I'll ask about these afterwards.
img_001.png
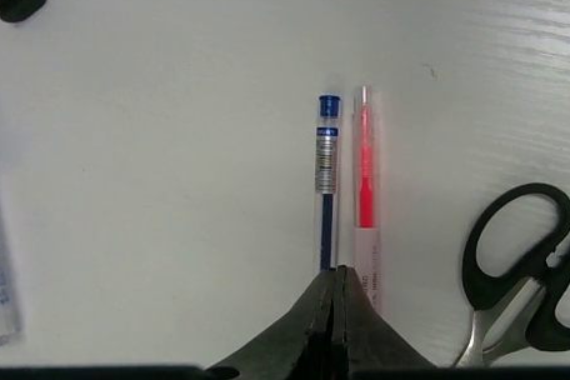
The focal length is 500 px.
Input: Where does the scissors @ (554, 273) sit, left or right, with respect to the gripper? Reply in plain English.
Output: I'd say right.
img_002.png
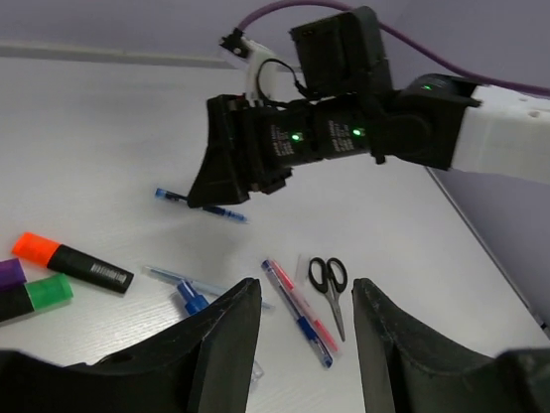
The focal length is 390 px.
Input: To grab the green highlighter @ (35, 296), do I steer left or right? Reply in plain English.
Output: Easy: left.
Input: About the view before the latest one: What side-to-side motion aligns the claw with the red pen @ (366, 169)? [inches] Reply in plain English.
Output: Roughly 0.4 inches to the right for the red pen @ (366, 169).
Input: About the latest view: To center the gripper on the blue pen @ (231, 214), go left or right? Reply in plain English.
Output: Going by the photo, left.
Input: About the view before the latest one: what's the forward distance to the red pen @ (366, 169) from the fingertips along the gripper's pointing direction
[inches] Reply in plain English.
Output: The red pen @ (366, 169): 2.1 inches.
